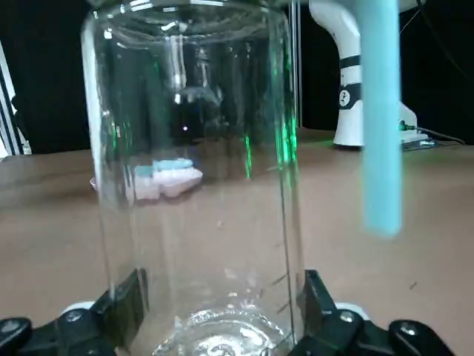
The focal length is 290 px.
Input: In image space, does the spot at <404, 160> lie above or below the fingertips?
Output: above
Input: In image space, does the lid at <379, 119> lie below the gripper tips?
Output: no
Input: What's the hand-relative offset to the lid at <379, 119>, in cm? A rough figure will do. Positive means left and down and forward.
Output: -7, -8, -1
